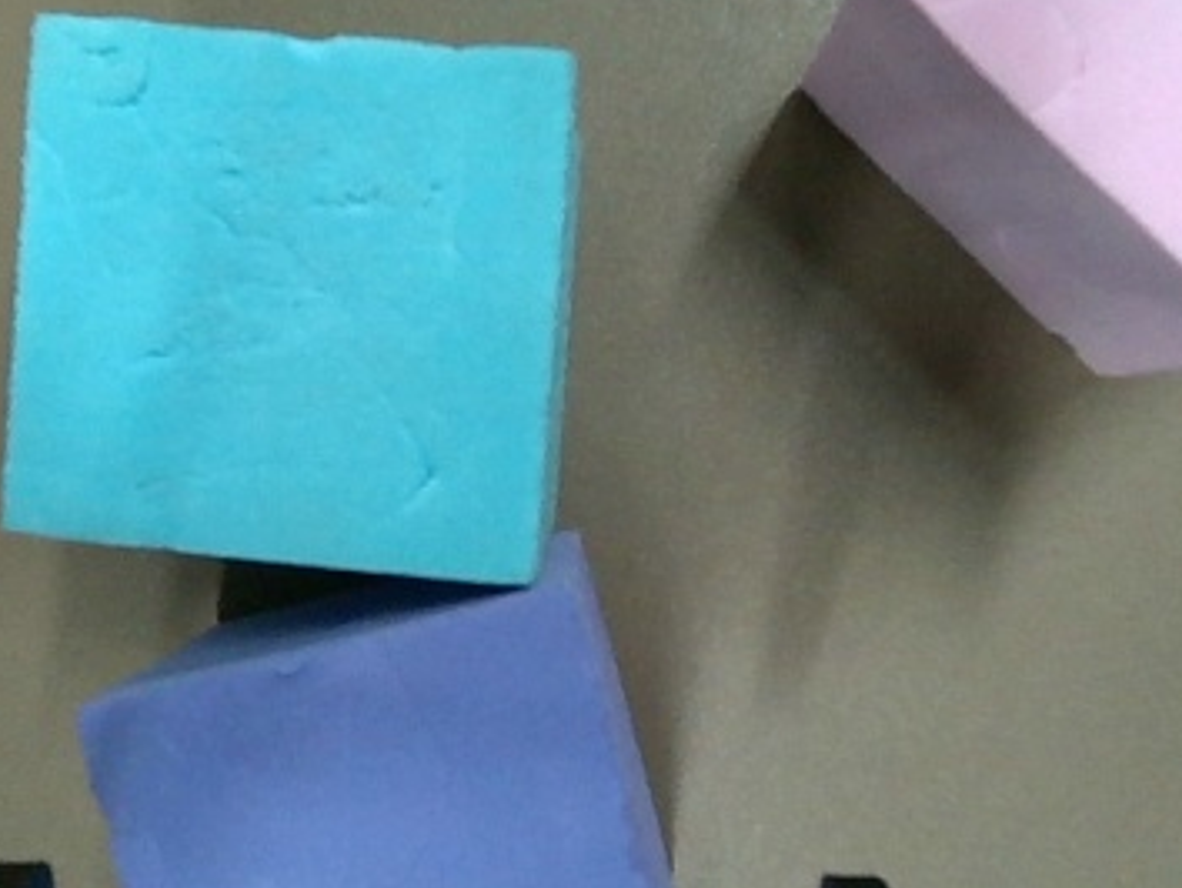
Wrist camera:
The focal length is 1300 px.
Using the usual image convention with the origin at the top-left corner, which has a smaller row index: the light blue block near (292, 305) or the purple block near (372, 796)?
the light blue block

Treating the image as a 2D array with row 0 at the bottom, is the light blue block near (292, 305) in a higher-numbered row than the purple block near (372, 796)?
yes

